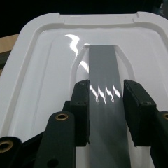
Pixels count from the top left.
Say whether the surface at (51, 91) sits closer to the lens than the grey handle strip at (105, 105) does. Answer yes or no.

No.

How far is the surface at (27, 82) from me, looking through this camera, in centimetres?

Approximately 14.9 cm.

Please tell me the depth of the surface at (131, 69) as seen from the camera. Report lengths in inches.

Approximately 6.3 in.

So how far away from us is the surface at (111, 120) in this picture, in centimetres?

Approximately 9.3 cm.

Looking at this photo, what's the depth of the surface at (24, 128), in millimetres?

Approximately 110 mm.

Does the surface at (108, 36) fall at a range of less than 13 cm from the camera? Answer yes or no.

No.

